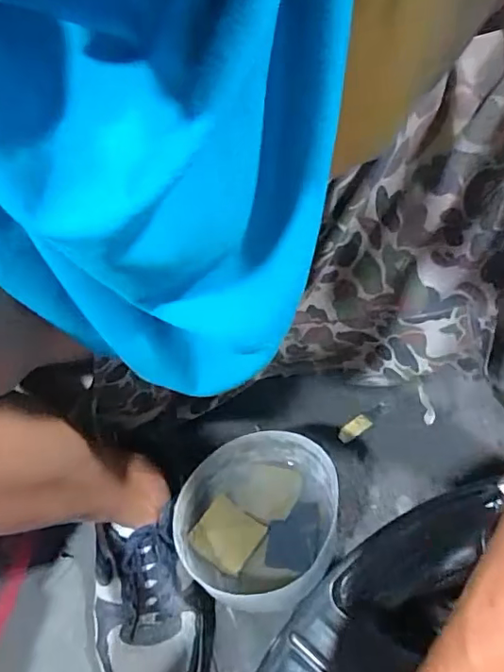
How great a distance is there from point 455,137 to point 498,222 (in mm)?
64

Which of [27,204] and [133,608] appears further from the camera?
[133,608]

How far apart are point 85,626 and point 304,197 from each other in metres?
0.532

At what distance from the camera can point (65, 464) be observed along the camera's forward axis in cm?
35.9

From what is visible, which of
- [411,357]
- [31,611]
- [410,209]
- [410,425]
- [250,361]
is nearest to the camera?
[250,361]

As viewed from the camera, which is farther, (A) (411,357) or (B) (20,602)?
(B) (20,602)

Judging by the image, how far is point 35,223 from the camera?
167 millimetres

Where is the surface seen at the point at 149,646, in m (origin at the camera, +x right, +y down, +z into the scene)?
(-0.095, 0.287, 0.493)

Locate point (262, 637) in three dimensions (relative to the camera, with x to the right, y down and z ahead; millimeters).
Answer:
(11, 296, 524)

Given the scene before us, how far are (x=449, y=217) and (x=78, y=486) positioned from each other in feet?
1.083

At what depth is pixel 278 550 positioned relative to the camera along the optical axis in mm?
548

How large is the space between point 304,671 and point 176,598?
0.754 ft

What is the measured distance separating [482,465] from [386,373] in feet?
0.707

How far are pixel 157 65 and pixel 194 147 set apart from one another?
0.047m

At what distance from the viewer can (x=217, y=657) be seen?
0.533 metres

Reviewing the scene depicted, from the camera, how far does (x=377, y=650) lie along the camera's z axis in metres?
0.326

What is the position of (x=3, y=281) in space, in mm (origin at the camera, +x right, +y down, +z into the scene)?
(-115, -25, 247)

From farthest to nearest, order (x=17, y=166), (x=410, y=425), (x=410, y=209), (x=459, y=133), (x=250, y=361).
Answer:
(x=410, y=425) > (x=410, y=209) > (x=459, y=133) > (x=250, y=361) > (x=17, y=166)

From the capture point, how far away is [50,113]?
0.571 feet

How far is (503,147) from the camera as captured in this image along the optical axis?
343 mm

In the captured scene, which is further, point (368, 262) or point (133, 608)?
point (133, 608)

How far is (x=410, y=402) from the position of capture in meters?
0.705

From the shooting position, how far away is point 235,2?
0.143 m
